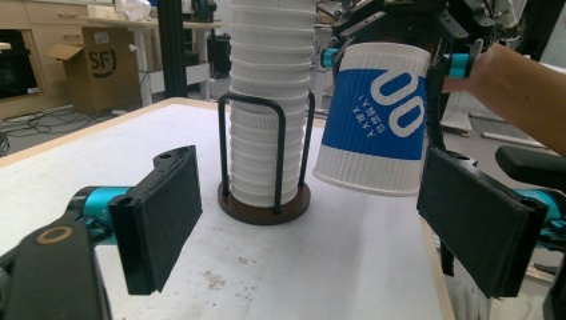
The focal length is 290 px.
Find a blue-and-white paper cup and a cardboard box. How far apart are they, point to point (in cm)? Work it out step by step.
Blue-and-white paper cup: at (370, 156), depth ≈ 17.6 cm
Cardboard box: at (100, 63), depth ≈ 218.4 cm
Offset across the image ≈ 161.3 cm
Depth offset = 218.4 - 17.6 = 200.8 cm
Distance = √(offset across the image² + depth offset²) = √(161.3² + 200.8²) = 257.6 cm
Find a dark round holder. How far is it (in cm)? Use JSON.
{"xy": [278, 215], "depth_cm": 29.9}
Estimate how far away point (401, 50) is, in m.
0.18
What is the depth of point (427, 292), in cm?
23.7
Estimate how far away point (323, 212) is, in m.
0.33
